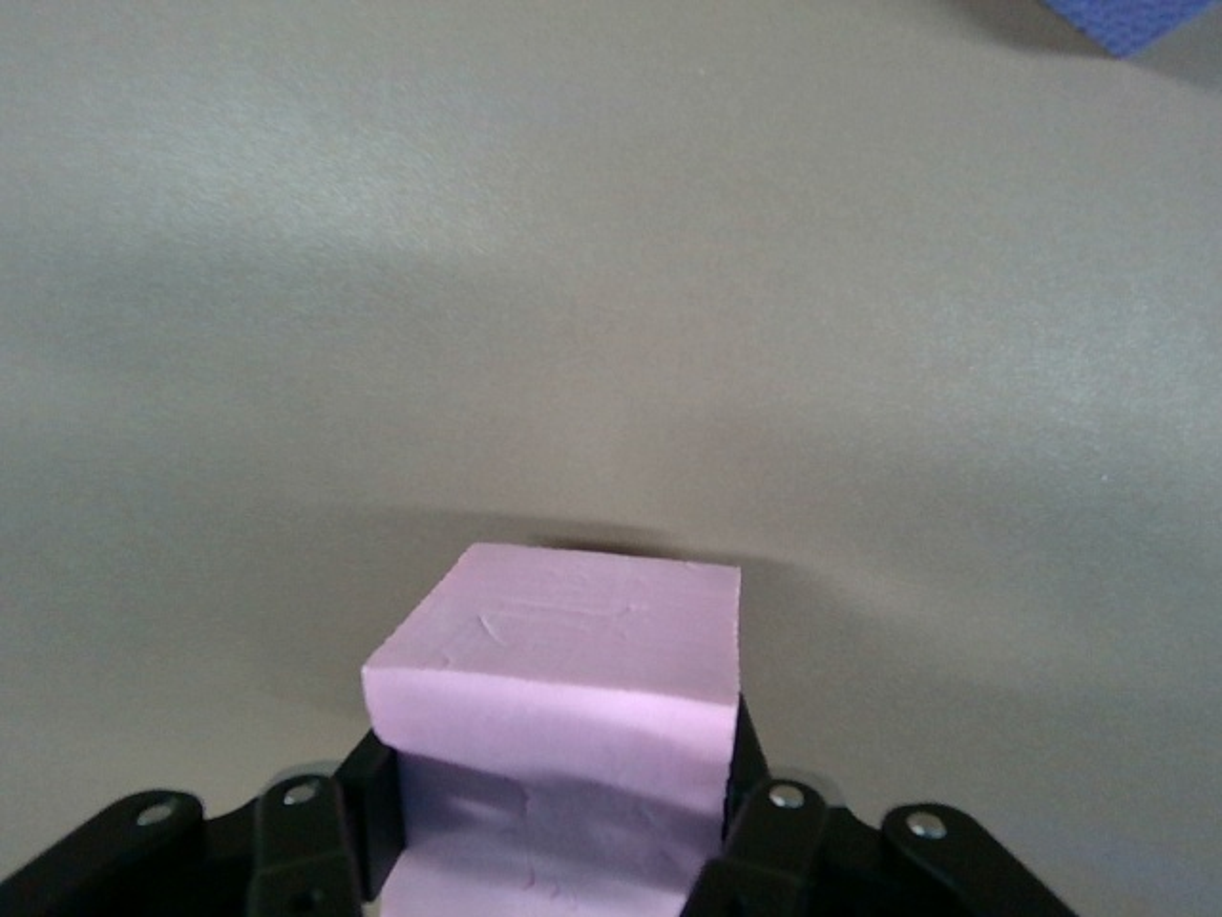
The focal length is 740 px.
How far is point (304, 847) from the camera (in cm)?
9.6
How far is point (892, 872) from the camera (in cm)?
10.3
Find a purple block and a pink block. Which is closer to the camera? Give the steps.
Purple block: at (1121, 29), depth ≈ 16.8 cm
Pink block: at (554, 696), depth ≈ 11.7 cm
Depths: 11.7 < 16.8
Closer: pink block
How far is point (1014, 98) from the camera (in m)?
0.176
